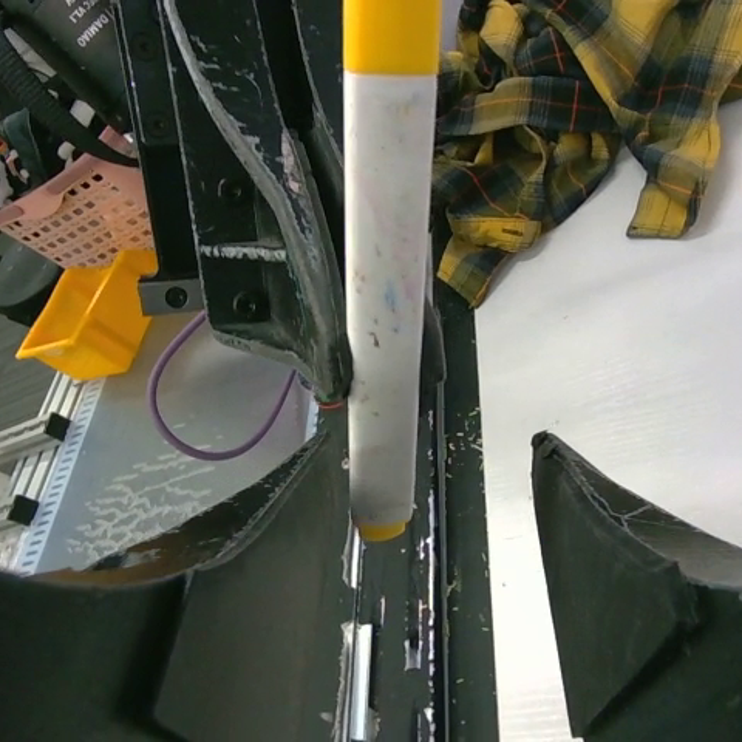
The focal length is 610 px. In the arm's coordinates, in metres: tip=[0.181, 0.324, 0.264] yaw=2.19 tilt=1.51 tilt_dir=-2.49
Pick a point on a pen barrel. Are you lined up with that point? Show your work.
Pen barrel: at (388, 34)
Spot straight below the gripper: (434, 441)
Gap right in the image ~ 0.037 m, ignoring height (the point only appears left of the landing spot because of the viewpoint)
Gap up in the image ~ 0.008 m
Image right, in the arm's axes = (cos(yaw), sin(yaw)) = (cos(2.19), sin(2.19)) = (-0.580, 0.814)
Image up, in the arm's axes = (-sin(yaw), cos(yaw)) = (-0.814, -0.580)
Move = gap right * image right + gap up * image up = 0.037 * (-0.580, 0.814) + 0.008 * (-0.814, -0.580) = (-0.028, 0.025) m
Goal = tip + move = (0.181, 0.324) + (-0.028, 0.025) = (0.153, 0.349) m
Length of the move = sqrt((-0.028)**2 + 0.025**2) = 0.038 m
Lined up (within 0.02 m)? 0.038 >= 0.02, so no
